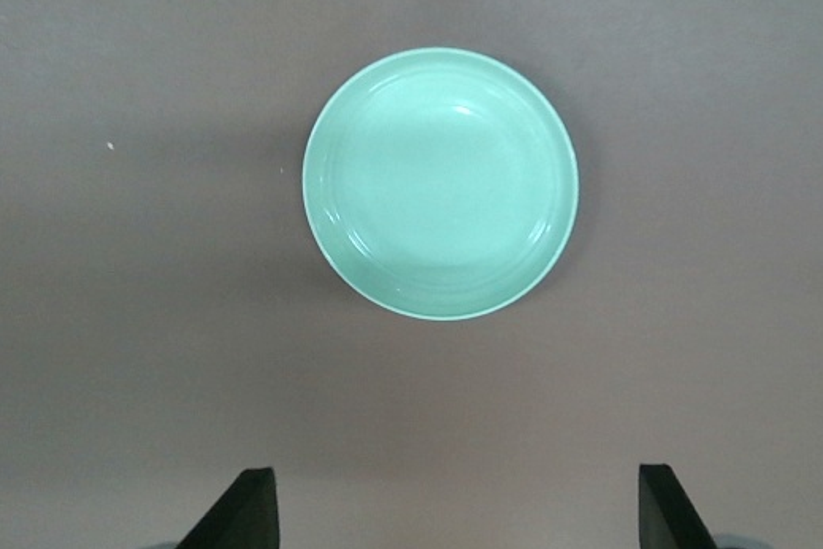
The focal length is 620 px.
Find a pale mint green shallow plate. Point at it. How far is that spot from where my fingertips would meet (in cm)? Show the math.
Where the fingertips would meet: pixel (458, 476), depth ≈ 16.4 cm
Pale mint green shallow plate: pixel (440, 180), depth ≈ 46.2 cm
Forward = object depth − fingertip depth = 46.2 − 16.4 = 29.8 cm
Right of the fingertips ≈ -3.3 cm
Down from the fingertips ≈ -11.5 cm
Distance = √(forward² + right² + down²) = √(29.8² + (-3.3)² + (-11.5)²) = 32.1 cm
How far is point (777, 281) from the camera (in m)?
0.482
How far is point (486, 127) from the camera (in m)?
0.450
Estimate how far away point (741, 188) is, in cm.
46.3
